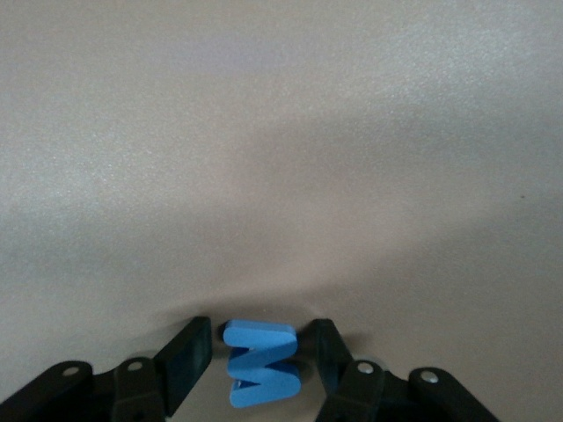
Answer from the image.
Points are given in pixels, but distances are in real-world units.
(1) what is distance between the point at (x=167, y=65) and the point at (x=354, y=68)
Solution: roughly 7.2 centimeters
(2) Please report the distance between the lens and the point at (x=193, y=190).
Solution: roughly 13.9 centimeters
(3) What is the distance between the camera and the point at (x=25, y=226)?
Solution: roughly 14.2 centimeters
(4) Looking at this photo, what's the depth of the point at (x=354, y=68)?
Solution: roughly 13.2 centimeters
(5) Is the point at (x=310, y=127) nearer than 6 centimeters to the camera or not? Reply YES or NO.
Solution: NO
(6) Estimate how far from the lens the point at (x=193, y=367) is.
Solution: roughly 13.2 centimeters
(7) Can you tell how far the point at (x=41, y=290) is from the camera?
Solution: roughly 14.6 centimeters
